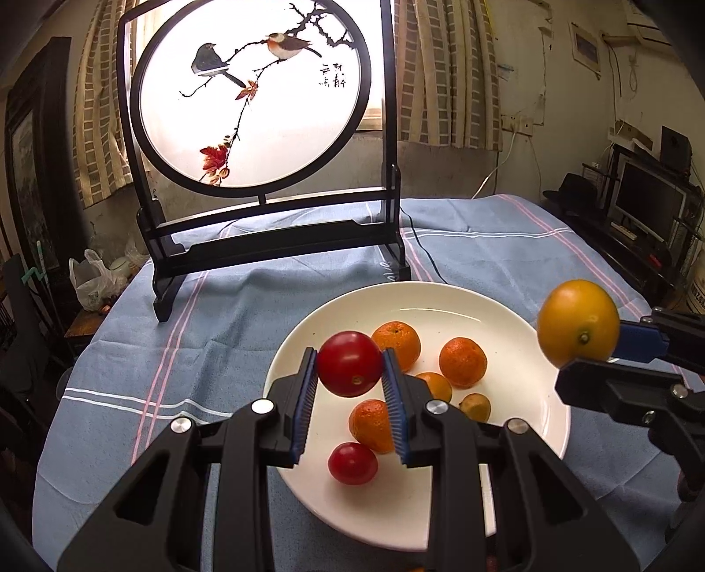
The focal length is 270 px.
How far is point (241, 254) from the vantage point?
0.35 meters

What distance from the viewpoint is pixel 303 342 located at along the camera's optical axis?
0.792 feet

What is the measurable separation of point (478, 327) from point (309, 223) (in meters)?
0.35

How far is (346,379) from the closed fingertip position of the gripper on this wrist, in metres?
0.03

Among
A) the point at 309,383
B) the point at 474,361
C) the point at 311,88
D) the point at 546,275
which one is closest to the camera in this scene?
the point at 309,383

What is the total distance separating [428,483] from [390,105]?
379mm

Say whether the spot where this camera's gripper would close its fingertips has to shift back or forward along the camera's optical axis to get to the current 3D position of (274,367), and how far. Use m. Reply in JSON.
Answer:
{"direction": "forward", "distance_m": 0.078}

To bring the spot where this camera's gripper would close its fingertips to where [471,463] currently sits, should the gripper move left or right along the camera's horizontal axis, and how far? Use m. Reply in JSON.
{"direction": "right", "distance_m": 0.031}

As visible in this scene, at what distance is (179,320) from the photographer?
0.992ft

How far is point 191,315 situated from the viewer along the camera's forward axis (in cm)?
30.7

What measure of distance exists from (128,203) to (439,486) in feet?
4.45

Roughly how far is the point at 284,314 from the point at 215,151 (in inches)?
8.56

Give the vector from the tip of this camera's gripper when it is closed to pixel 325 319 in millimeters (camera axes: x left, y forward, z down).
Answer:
(22, 132, -5)

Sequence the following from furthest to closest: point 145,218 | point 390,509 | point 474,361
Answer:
point 145,218 → point 474,361 → point 390,509

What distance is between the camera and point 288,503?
0.480 ft

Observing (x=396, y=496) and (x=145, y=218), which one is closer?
(x=396, y=496)

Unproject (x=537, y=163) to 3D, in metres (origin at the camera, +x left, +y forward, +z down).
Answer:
(-0.886, 0.937, -0.590)

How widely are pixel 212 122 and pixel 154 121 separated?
7.9 cm

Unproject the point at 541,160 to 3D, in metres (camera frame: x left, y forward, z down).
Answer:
(-0.909, 0.930, -0.608)

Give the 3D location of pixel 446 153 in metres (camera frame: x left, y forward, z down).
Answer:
(-0.389, 0.932, -0.541)

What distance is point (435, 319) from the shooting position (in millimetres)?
276

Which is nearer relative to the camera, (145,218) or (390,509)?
(390,509)

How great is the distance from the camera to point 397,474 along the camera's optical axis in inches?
6.22

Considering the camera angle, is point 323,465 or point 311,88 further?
point 311,88

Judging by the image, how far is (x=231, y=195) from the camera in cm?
30.3

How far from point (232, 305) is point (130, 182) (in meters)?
0.82

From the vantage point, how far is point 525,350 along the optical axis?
218 mm
